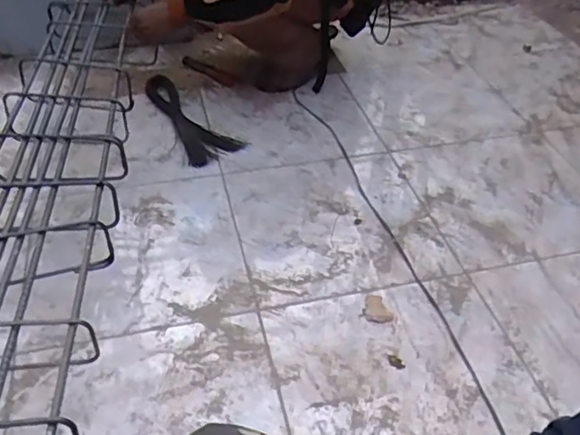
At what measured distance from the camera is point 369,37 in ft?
5.569

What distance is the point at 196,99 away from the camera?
1.520m

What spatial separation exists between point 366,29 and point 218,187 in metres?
0.724

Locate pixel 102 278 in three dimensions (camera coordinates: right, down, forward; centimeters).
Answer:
(-33.3, 10.9, 101.5)

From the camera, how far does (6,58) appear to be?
1.747 m

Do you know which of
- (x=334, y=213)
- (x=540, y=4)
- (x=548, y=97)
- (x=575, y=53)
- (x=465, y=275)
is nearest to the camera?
(x=465, y=275)

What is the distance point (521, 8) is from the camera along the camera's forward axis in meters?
1.931

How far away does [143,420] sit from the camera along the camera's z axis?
0.849m

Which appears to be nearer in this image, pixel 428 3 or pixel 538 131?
pixel 538 131

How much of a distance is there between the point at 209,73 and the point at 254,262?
760mm

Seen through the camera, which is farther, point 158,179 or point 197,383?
point 158,179

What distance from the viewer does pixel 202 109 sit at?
1.494 meters

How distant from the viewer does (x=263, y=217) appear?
3.889 ft

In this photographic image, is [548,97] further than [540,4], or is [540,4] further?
[540,4]

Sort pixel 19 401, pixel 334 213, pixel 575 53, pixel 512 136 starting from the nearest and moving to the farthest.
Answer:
pixel 19 401, pixel 334 213, pixel 512 136, pixel 575 53

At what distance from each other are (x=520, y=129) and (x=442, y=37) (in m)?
0.520

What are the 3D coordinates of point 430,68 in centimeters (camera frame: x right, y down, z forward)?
(41.3, -43.7, 167.4)

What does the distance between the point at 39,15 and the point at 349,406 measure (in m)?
1.422

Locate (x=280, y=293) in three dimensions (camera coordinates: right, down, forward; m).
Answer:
(-0.017, 0.137, 1.033)

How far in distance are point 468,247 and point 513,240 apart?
0.097 meters

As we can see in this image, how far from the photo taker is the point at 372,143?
1392 millimetres

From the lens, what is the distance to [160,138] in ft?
4.506

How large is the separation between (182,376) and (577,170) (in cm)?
100.4
